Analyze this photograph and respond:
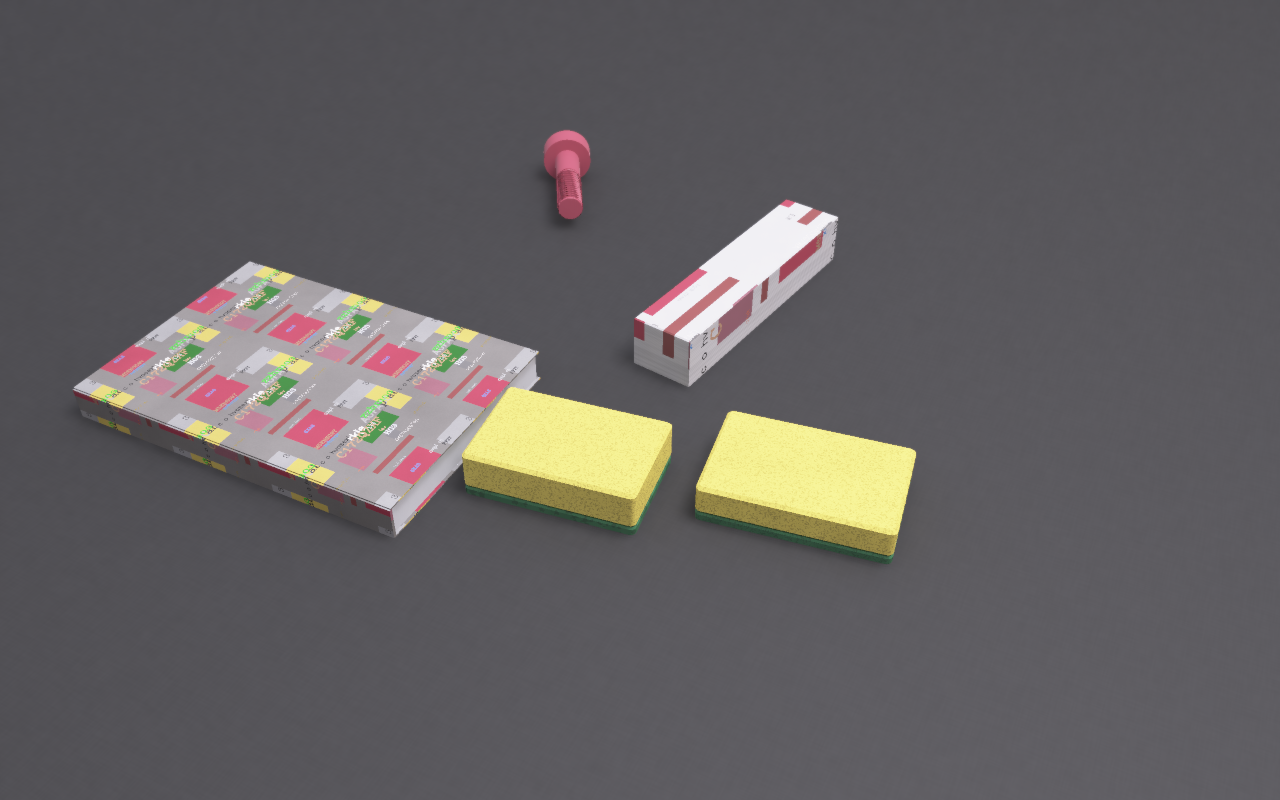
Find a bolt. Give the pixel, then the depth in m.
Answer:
(567, 169), 0.942 m

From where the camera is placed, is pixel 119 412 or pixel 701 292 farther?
pixel 701 292

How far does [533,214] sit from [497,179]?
0.066 metres

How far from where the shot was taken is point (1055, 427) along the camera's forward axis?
2.437ft

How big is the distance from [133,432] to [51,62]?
0.620 m

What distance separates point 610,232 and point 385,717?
0.461 meters

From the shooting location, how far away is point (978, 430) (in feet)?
2.429

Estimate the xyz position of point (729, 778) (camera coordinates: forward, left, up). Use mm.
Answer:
(547, -41, -174)

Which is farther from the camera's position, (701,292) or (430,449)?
(701,292)

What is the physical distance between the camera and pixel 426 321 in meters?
0.790

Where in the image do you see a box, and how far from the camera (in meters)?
[733, 292], 0.792 meters

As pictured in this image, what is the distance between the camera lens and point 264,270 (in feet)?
2.746

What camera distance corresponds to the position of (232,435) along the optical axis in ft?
2.293

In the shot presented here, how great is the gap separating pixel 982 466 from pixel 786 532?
139mm

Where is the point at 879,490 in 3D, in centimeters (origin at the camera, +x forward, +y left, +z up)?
(66.0, -13.3, -5.0)

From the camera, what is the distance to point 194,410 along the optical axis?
717 millimetres

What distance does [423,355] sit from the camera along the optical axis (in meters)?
0.761

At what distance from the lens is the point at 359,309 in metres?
0.800

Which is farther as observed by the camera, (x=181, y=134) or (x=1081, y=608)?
(x=181, y=134)
